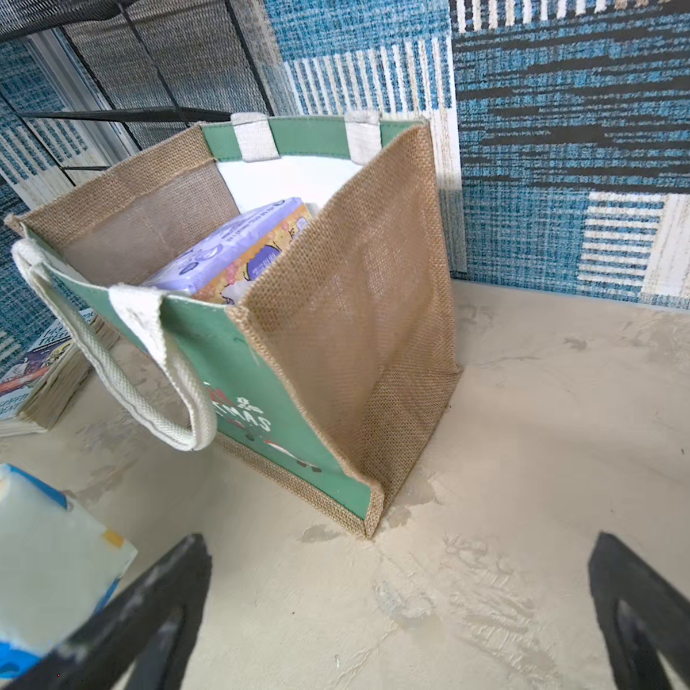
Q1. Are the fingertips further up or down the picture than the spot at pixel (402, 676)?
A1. up

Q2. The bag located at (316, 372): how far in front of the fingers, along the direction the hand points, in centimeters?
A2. 12.8 centimeters

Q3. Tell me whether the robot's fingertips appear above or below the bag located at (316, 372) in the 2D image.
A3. below

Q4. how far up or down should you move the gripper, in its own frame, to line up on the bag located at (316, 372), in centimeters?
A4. 2.5 centimeters down

